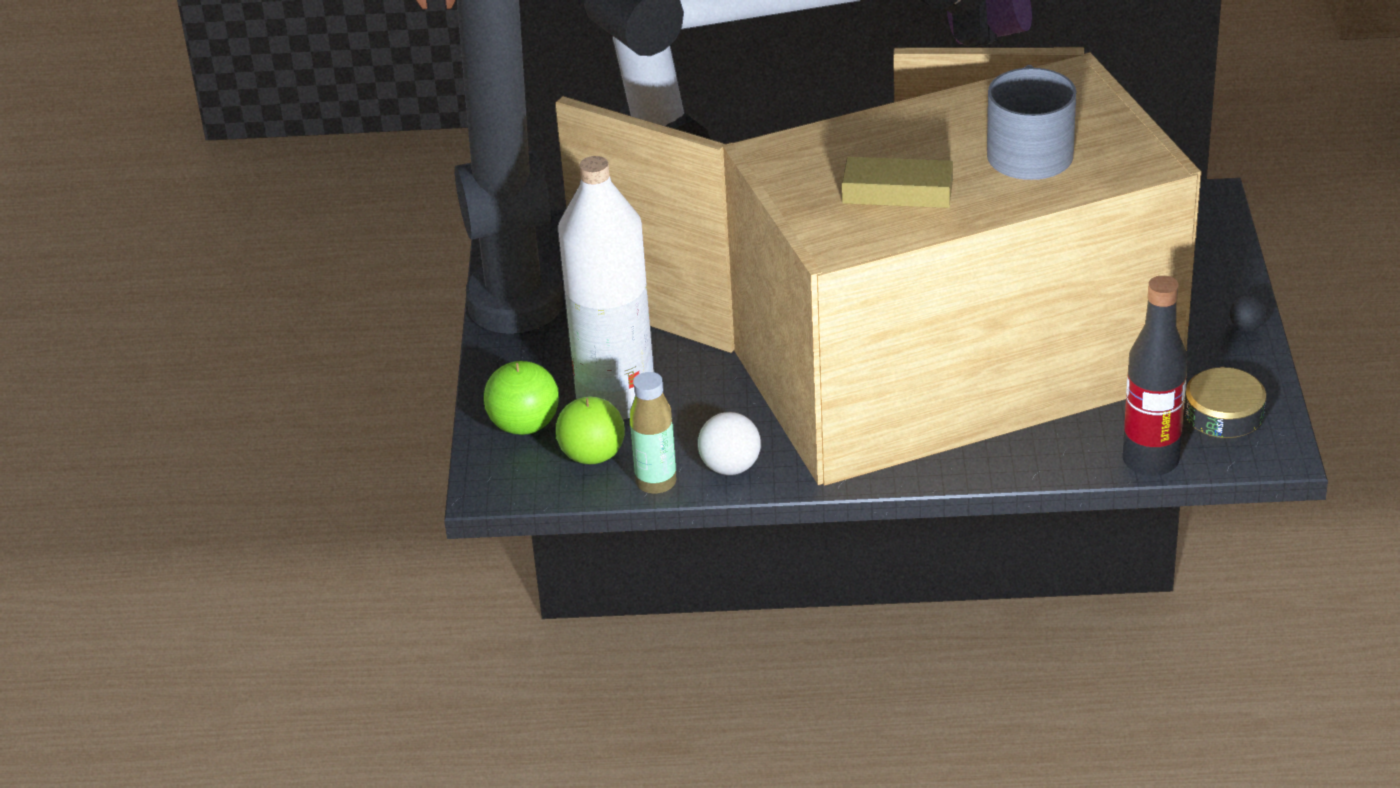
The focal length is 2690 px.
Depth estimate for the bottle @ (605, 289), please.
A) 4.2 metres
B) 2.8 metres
B) 2.8 metres
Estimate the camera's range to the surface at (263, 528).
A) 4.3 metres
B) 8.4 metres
A) 4.3 metres
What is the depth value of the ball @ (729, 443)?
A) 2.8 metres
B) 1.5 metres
A) 2.8 metres
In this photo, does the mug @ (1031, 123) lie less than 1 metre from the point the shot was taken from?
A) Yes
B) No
B) No
